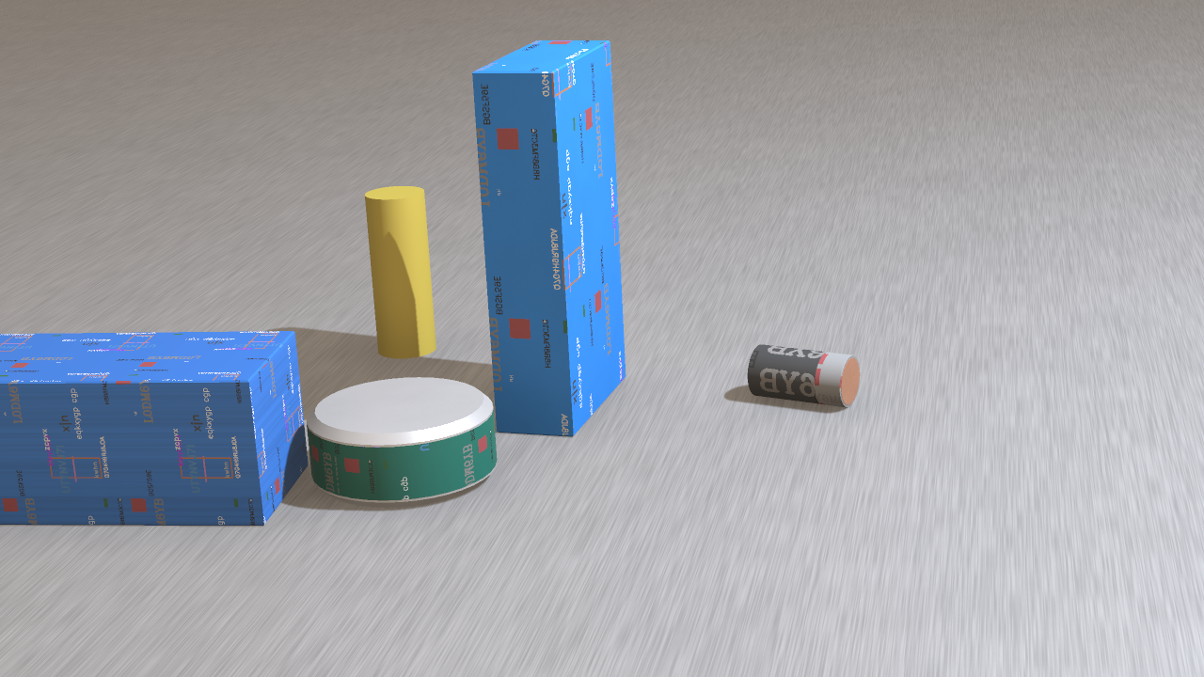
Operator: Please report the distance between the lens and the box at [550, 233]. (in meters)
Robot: 0.904
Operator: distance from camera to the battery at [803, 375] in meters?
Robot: 0.950
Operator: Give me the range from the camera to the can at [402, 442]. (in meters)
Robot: 0.845
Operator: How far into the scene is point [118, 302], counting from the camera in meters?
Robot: 1.205
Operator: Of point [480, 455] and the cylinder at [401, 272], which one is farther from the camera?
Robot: cylinder at [401, 272]
